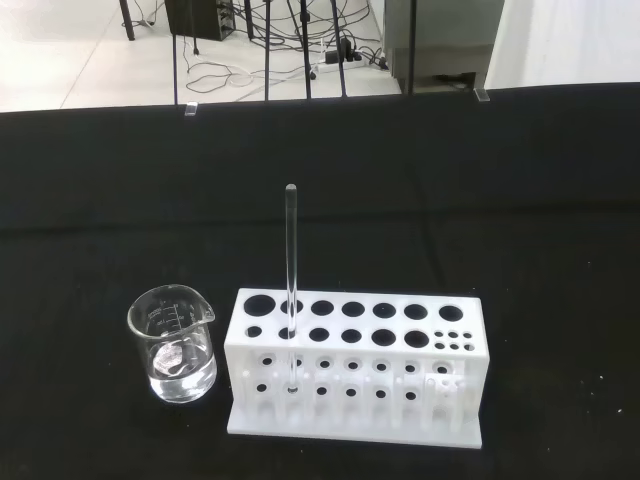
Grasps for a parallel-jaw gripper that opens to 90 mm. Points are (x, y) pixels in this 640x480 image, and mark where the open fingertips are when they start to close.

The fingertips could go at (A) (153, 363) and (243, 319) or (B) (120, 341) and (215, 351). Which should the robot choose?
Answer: B

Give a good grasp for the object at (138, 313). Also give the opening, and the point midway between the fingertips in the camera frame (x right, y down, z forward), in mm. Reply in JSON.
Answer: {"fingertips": [[125, 345], [222, 316]], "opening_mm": 90, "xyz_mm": [-137, 84, 570]}

